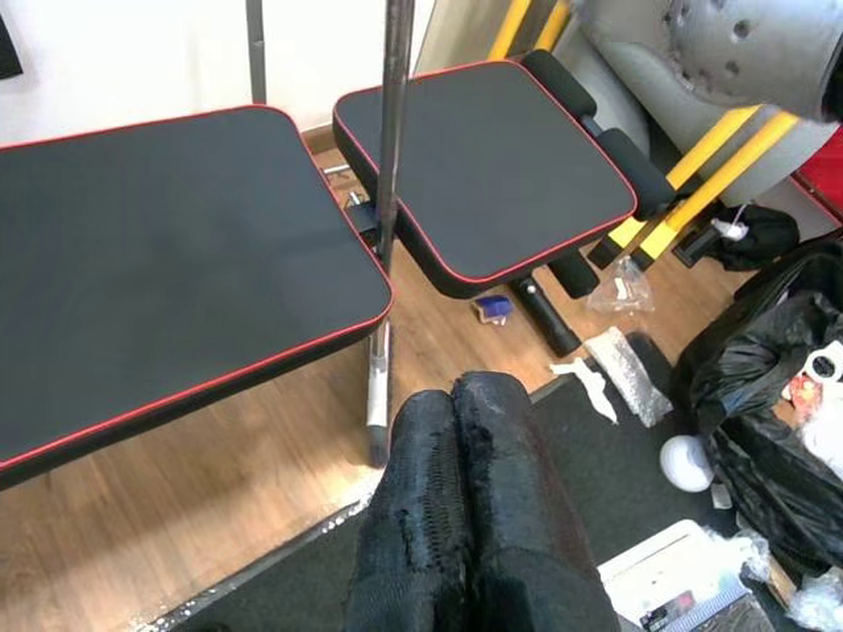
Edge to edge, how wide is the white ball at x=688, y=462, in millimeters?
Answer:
76 mm
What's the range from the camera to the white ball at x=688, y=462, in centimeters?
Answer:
93 cm
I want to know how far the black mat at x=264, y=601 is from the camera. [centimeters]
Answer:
72 cm
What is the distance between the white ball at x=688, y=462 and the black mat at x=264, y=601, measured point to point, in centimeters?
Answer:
73 cm
